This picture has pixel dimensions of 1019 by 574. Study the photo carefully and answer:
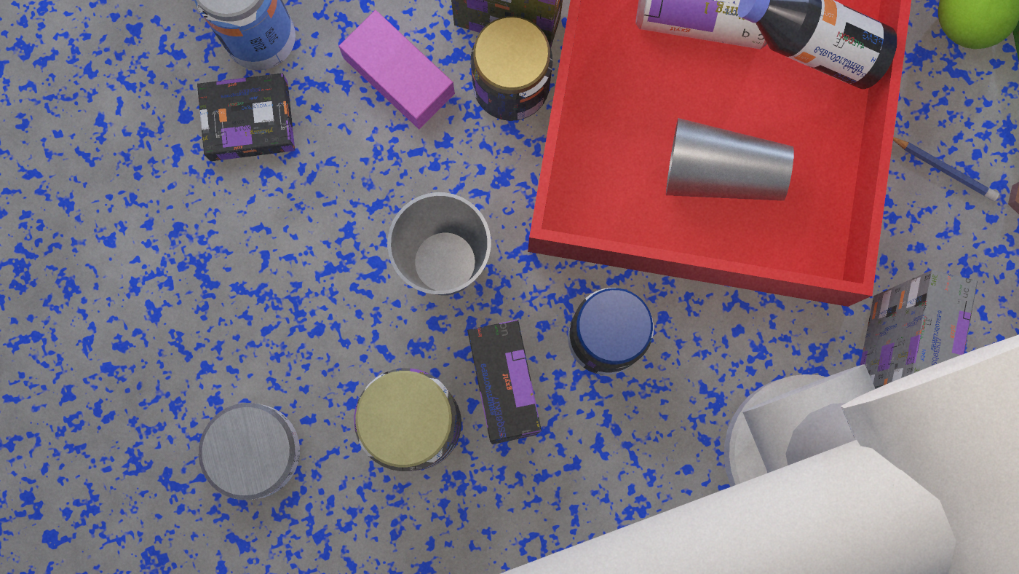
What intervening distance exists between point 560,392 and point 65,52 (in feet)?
1.862

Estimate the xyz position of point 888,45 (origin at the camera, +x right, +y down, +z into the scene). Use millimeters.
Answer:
(332, -211, 1075)

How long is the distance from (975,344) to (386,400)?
54.8 centimetres

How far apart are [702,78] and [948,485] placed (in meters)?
0.690

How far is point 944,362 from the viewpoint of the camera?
2.030ft

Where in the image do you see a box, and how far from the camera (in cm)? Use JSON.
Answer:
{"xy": [504, 382], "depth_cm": 94.8}

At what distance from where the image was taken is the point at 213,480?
1.074 meters

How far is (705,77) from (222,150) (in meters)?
0.455

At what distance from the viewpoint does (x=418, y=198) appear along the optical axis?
103.8cm

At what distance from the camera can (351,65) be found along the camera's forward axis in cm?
115.9

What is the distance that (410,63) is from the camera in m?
1.125

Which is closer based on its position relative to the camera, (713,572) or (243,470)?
(713,572)

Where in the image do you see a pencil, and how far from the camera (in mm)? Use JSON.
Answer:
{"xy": [948, 170], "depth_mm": 1142}

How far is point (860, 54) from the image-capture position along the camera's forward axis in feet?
3.508

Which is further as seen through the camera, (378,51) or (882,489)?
(378,51)

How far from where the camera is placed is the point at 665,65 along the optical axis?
1.161m

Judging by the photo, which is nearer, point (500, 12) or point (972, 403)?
point (972, 403)

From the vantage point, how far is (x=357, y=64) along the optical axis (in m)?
1.127

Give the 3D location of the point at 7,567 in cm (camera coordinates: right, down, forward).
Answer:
(-44.9, 25.1, 109.7)
